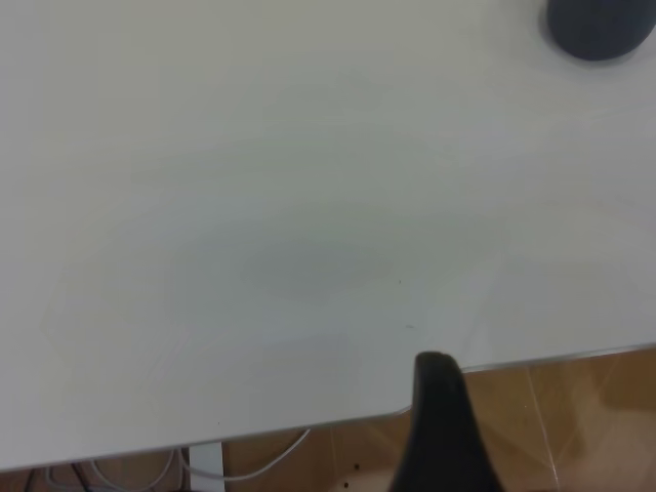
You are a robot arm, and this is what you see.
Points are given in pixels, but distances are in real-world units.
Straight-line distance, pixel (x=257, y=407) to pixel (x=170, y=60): 324 millimetres.
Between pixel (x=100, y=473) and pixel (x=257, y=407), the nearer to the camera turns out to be pixel (x=257, y=407).
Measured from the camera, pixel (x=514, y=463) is 1473 millimetres away.
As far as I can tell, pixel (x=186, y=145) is 545 millimetres from the camera.
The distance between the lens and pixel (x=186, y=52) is 579 millimetres.
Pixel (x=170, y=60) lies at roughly 577 millimetres from the camera.
